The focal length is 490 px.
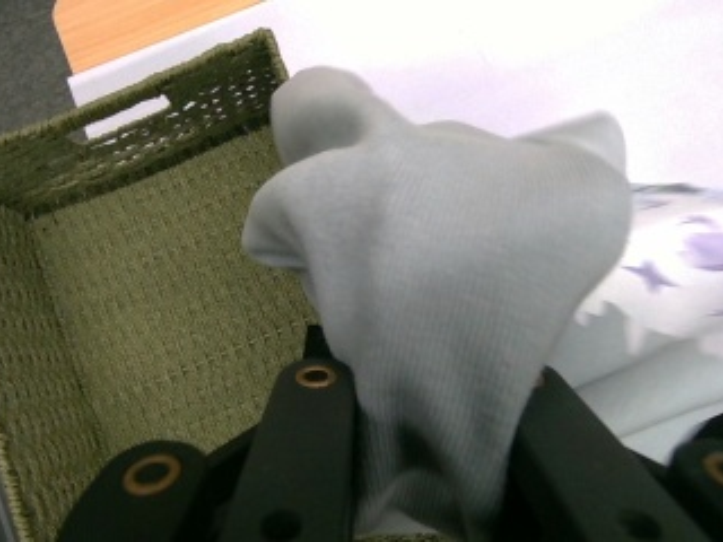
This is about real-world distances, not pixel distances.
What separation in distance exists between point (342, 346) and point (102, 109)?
330 millimetres

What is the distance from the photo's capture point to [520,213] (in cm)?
7.3

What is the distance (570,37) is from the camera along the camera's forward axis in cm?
45.6

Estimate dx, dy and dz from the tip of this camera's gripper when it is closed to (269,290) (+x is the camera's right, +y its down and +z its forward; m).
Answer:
(-0.085, 0.009, 0.310)

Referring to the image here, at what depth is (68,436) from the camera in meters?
0.365

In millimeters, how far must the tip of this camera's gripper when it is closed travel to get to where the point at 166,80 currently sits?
292

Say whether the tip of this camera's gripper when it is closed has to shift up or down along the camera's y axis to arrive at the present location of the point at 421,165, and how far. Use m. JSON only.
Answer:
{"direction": "up", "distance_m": 0.024}

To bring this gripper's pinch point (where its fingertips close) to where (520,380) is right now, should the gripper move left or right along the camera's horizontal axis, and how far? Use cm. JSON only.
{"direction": "right", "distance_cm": 1.8}

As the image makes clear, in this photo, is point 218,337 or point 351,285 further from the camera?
point 218,337

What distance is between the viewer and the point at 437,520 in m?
0.078

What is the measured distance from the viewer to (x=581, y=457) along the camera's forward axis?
0.204 ft

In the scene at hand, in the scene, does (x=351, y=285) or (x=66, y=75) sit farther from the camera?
(x=66, y=75)

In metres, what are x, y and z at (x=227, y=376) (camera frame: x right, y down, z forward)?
(-0.116, 0.090, 0.416)

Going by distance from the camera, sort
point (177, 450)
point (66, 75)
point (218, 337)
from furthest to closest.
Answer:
point (66, 75), point (218, 337), point (177, 450)

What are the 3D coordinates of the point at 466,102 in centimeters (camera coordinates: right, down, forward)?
(9.4, -15.2, 44.7)

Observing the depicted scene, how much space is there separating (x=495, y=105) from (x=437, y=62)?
0.217ft

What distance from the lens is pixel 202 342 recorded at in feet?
1.369

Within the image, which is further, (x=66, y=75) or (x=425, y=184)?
(x=66, y=75)

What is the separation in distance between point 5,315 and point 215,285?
0.509ft

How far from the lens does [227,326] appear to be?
41.9cm

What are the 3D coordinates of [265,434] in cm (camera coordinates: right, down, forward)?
(-1.3, 2.1, 6.3)

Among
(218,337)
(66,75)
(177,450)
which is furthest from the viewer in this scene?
(66,75)

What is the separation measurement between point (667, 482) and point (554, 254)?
0.032 m

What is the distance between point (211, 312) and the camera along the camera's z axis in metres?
0.420

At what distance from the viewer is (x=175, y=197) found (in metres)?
0.426

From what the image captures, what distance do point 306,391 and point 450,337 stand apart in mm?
23
